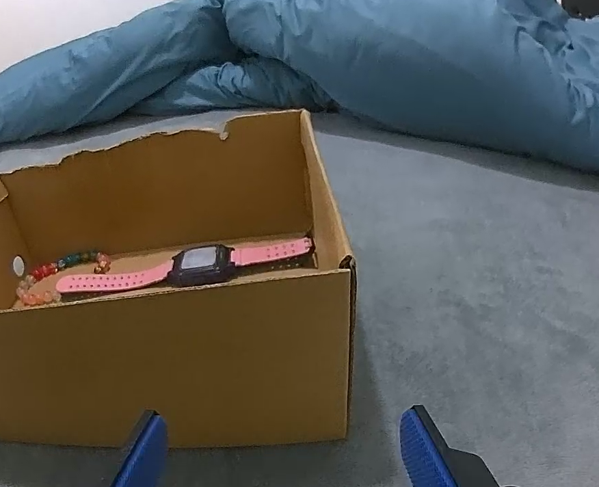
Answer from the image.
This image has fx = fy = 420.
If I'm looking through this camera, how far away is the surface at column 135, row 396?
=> Close to 169 mm.
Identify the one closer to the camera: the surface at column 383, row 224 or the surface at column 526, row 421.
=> The surface at column 526, row 421 is in front.
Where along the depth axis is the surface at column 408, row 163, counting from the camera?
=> Looks like 477 mm.
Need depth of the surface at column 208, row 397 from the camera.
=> Close to 172 mm.
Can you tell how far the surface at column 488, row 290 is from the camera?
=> It's roughly 293 mm from the lens.
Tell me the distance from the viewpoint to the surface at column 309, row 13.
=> 492 mm or so.
